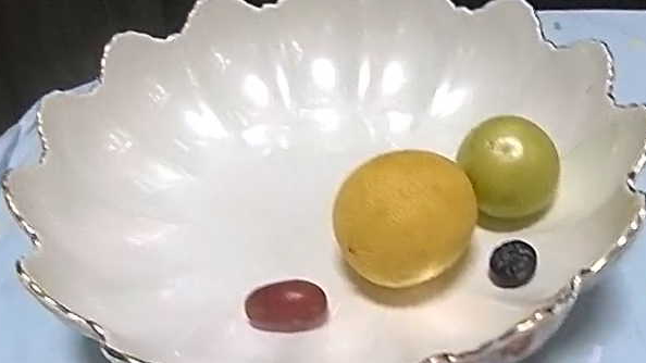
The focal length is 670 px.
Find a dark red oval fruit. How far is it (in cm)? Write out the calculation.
Location: (295, 303)
Edge pixels: (245, 305), (327, 305)
Span in pixels = 327 - 245 = 82 px
Physical span: about 3.4 cm
Distance = focal length * physical span / span in pixels = 670 * 3.4 / 82 = 27.8 cm
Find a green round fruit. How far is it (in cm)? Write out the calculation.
Location: (507, 157)
Edge pixels: (489, 118), (534, 215)
Span in pixels = sqrt((534 - 489)^2 + (215 - 118)^2) = 107 px
Physical span: about 4.7 cm
Distance = focal length * physical span / span in pixels = 670 * 4.7 / 107 = 29.4 cm
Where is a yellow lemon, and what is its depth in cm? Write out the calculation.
Location: (404, 211)
Edge pixels: (341, 249), (471, 184)
Span in pixels = sqrt((471 - 341)^2 + (249 - 184)^2) = 145 px
Physical span: about 5.8 cm
Distance = focal length * physical span / span in pixels = 670 * 5.8 / 145 = 26.8 cm
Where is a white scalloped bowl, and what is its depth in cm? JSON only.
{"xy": [181, 186], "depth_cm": 33.1}
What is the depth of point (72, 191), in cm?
28.2
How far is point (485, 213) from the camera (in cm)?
31.5
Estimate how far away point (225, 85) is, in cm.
35.8
